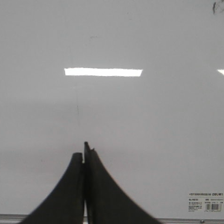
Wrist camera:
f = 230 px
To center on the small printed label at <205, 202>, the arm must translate right.
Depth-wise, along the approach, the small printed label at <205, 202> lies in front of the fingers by 16.1 cm.
